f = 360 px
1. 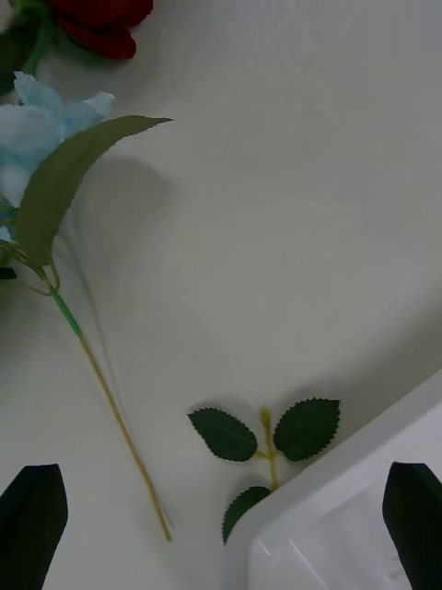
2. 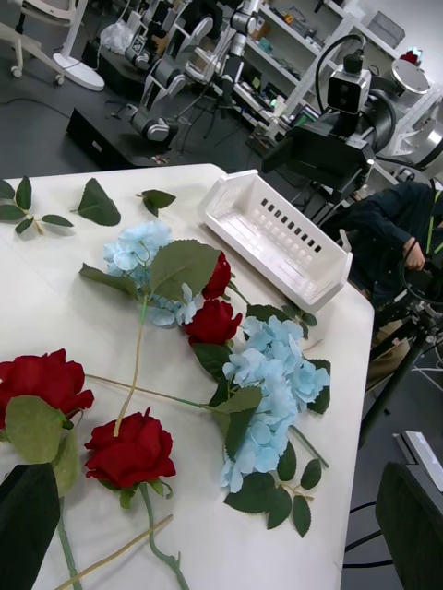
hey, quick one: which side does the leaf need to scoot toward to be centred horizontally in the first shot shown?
Left
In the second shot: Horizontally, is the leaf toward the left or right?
Left
